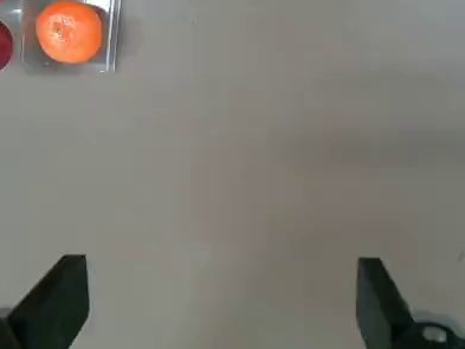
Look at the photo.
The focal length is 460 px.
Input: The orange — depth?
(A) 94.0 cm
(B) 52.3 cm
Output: (B)
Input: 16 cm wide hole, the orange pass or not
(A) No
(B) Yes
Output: (B)
